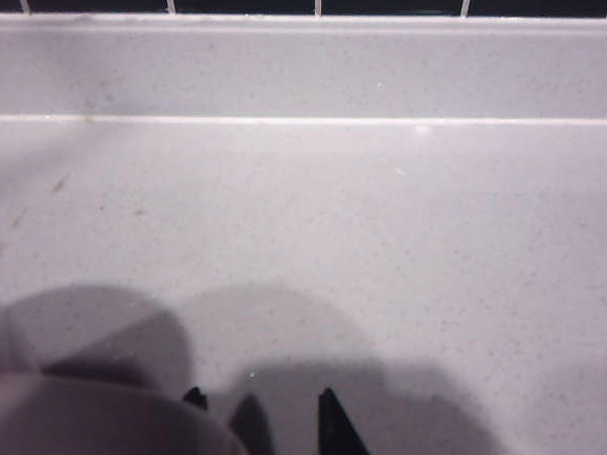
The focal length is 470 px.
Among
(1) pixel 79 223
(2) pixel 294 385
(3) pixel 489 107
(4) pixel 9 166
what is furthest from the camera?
(3) pixel 489 107

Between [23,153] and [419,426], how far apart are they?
0.771 feet

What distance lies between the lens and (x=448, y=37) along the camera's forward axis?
0.801 feet

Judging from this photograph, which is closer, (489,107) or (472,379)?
(472,379)

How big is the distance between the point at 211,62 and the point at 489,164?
0.16m

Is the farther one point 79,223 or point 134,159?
point 134,159

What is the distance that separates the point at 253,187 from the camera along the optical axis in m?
0.23

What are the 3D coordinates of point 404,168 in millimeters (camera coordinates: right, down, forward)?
(52, -30, 242)

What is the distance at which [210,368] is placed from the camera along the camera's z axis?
0.16m

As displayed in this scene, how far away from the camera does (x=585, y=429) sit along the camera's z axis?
14.0cm

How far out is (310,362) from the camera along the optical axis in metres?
0.16

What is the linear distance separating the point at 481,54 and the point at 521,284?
132 millimetres

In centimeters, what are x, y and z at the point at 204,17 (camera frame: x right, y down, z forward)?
(-5.2, -11.1, 24.9)

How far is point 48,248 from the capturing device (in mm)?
198

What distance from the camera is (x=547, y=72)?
0.26 metres

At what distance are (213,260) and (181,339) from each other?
1.52 inches

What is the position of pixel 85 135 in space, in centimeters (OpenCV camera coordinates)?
(-12.2, -5.1, 26.6)

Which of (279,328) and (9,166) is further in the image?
(9,166)

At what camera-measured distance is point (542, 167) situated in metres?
0.24

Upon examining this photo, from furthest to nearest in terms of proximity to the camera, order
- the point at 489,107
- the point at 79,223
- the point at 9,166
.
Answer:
the point at 489,107 > the point at 9,166 > the point at 79,223

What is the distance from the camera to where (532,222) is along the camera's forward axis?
211 mm

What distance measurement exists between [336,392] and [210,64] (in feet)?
0.61

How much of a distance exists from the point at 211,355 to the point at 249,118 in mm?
158
